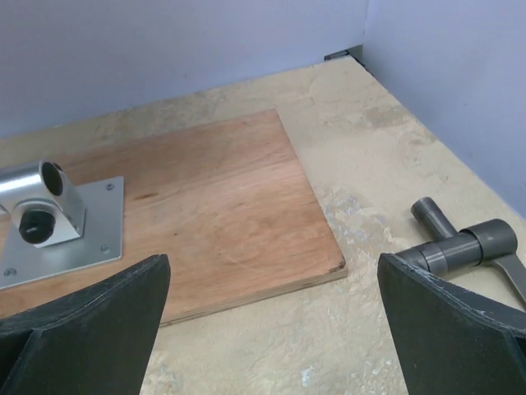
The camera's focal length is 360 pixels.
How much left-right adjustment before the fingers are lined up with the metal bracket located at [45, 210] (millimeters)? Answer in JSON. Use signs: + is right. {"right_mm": -173}
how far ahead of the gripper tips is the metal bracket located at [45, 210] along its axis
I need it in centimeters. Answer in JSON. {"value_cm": 9.7}
